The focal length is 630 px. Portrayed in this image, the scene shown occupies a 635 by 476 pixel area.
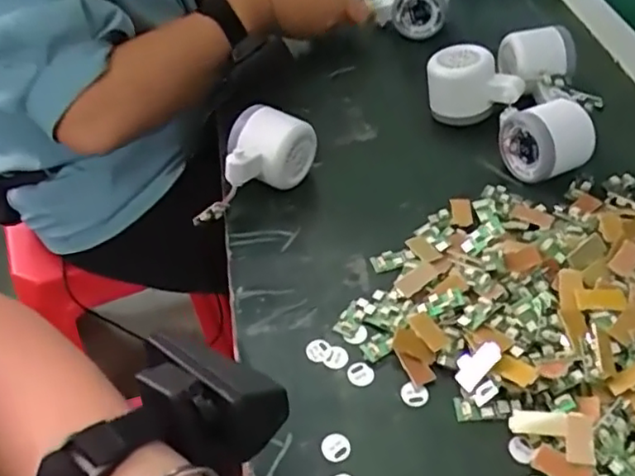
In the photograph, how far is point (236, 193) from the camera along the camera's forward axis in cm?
50.0

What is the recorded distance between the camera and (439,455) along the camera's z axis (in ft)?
1.215

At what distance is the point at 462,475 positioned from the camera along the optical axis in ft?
1.188

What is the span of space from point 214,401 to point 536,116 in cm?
38.5

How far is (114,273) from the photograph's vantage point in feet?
2.778

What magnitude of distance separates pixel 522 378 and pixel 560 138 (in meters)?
0.221

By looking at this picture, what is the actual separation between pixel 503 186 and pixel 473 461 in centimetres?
24.8

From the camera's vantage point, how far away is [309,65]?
2.085ft

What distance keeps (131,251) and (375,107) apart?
37.6cm

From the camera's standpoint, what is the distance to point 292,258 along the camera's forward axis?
482 millimetres

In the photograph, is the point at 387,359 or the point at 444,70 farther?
the point at 444,70

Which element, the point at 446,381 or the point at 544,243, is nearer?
the point at 446,381

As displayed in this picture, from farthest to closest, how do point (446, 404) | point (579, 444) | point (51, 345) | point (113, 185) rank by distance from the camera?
point (113, 185), point (446, 404), point (579, 444), point (51, 345)

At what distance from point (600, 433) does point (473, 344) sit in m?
0.089

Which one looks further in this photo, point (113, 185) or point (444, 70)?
point (113, 185)

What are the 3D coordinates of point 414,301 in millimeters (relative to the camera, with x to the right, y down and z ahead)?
(68, 44, 439)

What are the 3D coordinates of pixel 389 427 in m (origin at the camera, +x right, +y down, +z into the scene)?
(0.044, 0.117, 0.387)

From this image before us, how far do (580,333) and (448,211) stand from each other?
0.483ft

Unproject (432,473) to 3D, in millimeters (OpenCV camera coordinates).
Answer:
(67, 136, 362)

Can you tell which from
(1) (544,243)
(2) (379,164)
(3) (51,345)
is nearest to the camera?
(3) (51,345)

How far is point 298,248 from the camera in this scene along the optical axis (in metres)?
0.488

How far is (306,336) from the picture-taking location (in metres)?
0.428

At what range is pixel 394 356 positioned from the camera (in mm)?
415
